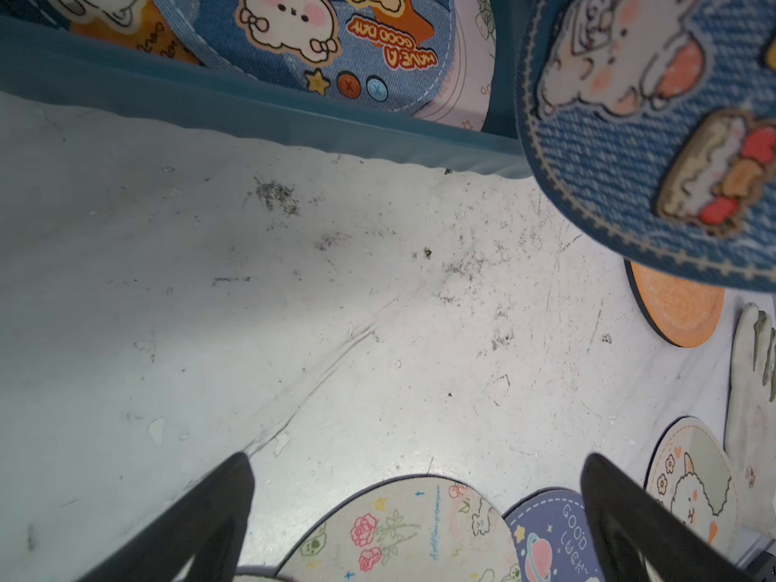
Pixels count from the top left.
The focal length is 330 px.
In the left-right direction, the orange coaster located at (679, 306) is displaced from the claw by 11.1 inches to the right.
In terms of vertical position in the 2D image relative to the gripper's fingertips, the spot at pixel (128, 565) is further down.
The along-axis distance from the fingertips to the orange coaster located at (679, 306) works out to 9.8 inches.
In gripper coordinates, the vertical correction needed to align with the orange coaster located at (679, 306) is 3.6 inches down.
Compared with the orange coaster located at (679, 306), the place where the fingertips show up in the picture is lower.
